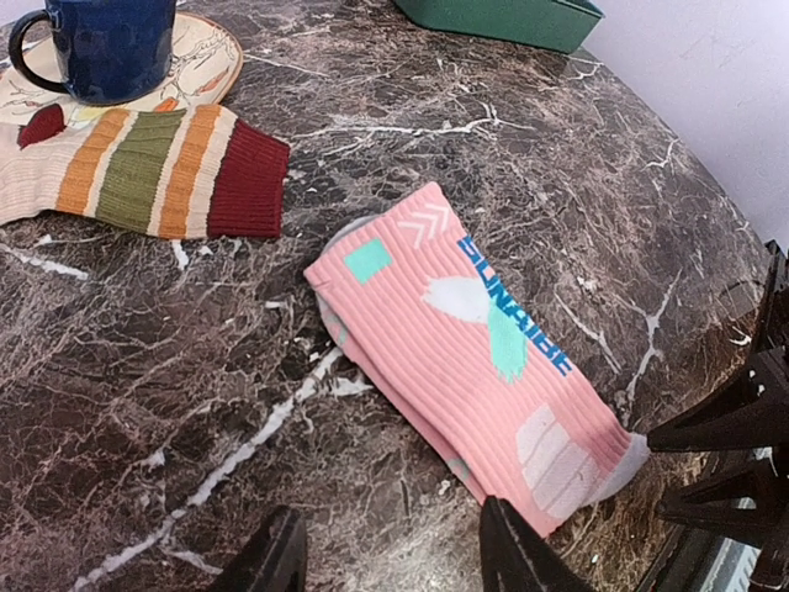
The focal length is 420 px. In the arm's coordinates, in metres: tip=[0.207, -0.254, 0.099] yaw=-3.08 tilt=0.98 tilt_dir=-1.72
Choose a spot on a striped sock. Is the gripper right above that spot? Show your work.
Striped sock: pixel (190, 173)
Going straight down, the gripper lands at: (330, 521)
Error right in the picture ~ -0.090 m
Error up in the picture ~ 0.165 m
Picture right, in the arm's axes = (cos(yaw), sin(yaw)) = (cos(-3.08), sin(-3.08)) = (-0.998, -0.062)
Picture up, in the arm's axes = (-sin(yaw), cos(yaw)) = (0.062, -0.998)
Move = error right * picture right + error up * picture up = -0.090 * (-0.998, -0.062) + 0.165 * (0.062, -0.998) = (0.100, -0.159) m
Target = tip + move = (0.207, -0.254) + (0.100, -0.159) = (0.307, -0.413) m
Distance to move = sqrt(0.100**2 + (-0.159)**2) = 0.188 m
Lined up (within 0.02 m)? 0.188 >= 0.02, so no
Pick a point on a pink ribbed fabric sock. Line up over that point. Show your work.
Pink ribbed fabric sock: pixel (445, 342)
Going straight down, the gripper lands at: (330, 521)
Error right in the picture ~ 0.050 m
Error up in the picture ~ 0.082 m
Picture right, in the arm's axes = (cos(yaw), sin(yaw)) = (cos(-3.08), sin(-3.08)) = (-0.998, -0.062)
Picture up, in the arm's axes = (-sin(yaw), cos(yaw)) = (0.062, -0.998)
Move = error right * picture right + error up * picture up = 0.050 * (-0.998, -0.062) + 0.082 * (0.062, -0.998) = (-0.045, -0.085) m
Target = tip + move = (0.207, -0.254) + (-0.045, -0.085) = (0.162, -0.339) m
Distance to move = sqrt((-0.045)**2 + (-0.085)**2) = 0.096 m
Lined up before moving (within 0.02 m)? 0.096 >= 0.02, so no
